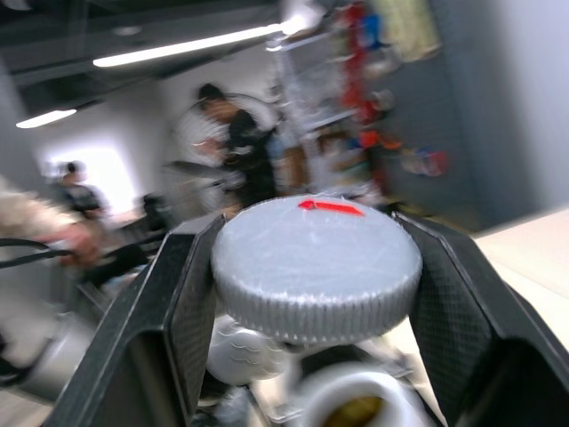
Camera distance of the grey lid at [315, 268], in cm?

7.6 cm

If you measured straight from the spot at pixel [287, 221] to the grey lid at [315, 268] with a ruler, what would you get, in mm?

22 mm

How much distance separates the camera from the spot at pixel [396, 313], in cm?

7.1 cm

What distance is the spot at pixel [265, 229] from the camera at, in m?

0.091 m

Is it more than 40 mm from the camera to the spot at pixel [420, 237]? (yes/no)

Yes

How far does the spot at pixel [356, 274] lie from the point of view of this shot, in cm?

7.4 cm

